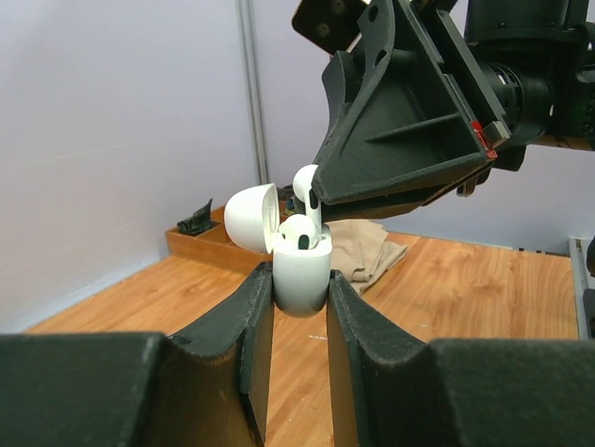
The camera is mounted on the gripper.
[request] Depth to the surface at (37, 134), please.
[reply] It's about 569 mm away.
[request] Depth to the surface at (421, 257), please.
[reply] It's about 676 mm away.
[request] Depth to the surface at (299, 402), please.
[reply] It's about 394 mm away.
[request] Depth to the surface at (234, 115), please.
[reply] It's about 932 mm away.
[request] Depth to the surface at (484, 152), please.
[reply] It's about 159 mm away.
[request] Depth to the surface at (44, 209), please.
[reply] It's about 592 mm away.
